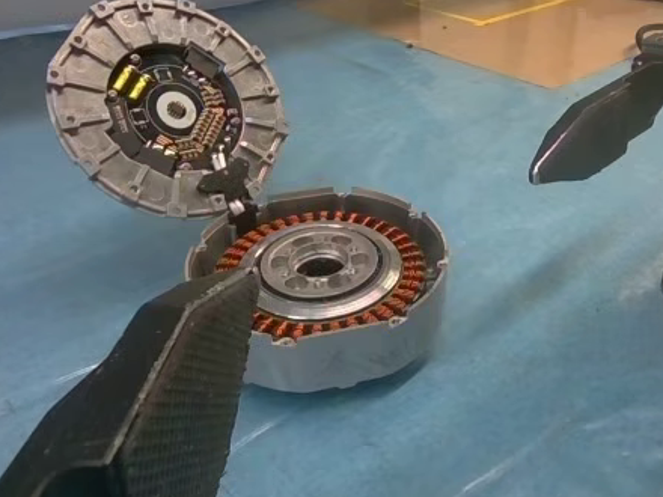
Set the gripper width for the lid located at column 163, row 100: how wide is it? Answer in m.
0.087 m
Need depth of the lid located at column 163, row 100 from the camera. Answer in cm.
23.1 cm
